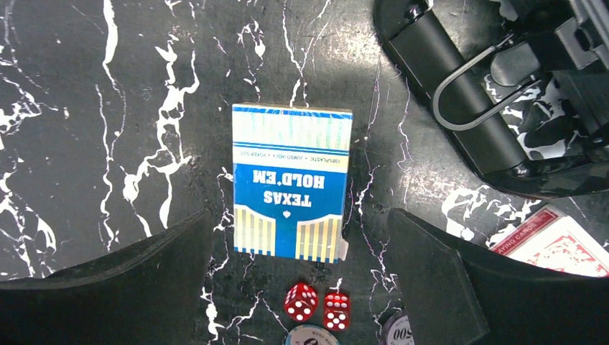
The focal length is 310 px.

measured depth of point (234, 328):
0.241 m
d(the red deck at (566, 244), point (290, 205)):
0.155 m
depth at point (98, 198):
0.222 m
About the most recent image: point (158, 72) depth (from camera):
0.190 m
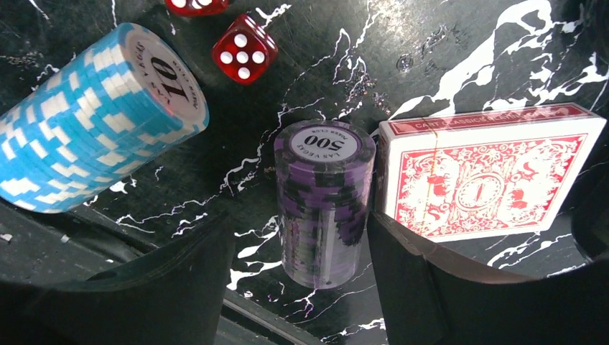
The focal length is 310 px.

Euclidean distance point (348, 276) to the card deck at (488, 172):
0.079 m
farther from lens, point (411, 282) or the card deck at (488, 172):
The card deck at (488, 172)
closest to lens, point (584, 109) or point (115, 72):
Point (115, 72)
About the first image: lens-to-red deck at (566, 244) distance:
0.170 m
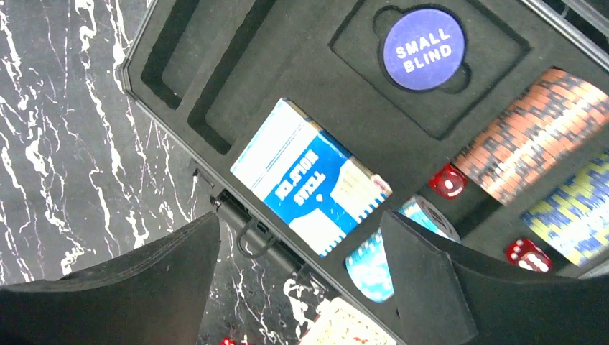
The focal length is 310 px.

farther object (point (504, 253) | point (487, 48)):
Point (504, 253)
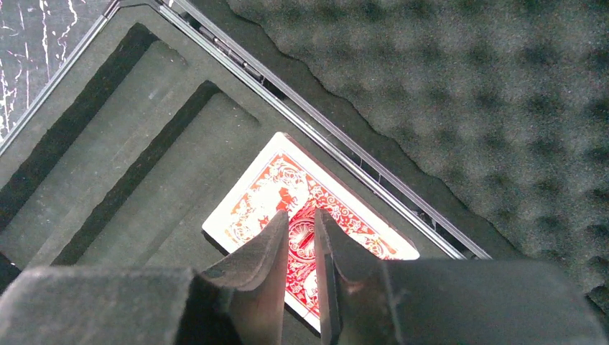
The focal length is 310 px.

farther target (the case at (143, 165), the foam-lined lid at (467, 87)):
The case
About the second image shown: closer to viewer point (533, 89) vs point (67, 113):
Point (67, 113)
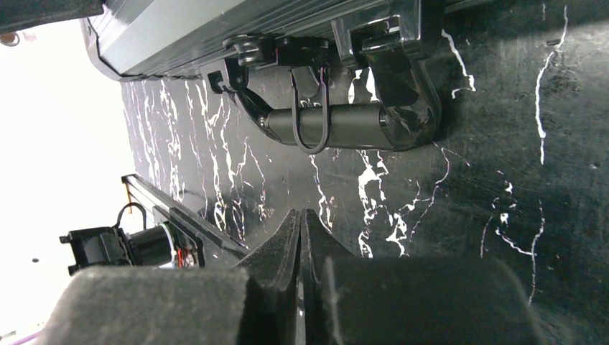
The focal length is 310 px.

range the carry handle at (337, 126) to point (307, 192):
0.079 m
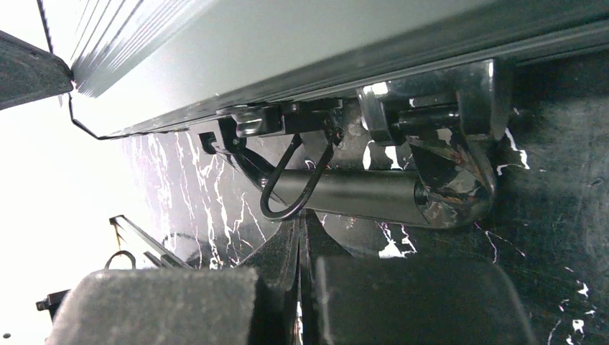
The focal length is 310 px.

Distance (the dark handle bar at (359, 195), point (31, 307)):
0.415 m
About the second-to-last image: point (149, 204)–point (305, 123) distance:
0.536 m
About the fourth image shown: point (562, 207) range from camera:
0.142 m
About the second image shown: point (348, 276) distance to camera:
0.146 m
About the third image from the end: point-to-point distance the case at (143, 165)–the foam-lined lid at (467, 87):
0.174 m
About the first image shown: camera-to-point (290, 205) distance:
0.181 m
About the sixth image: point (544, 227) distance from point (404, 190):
0.048 m
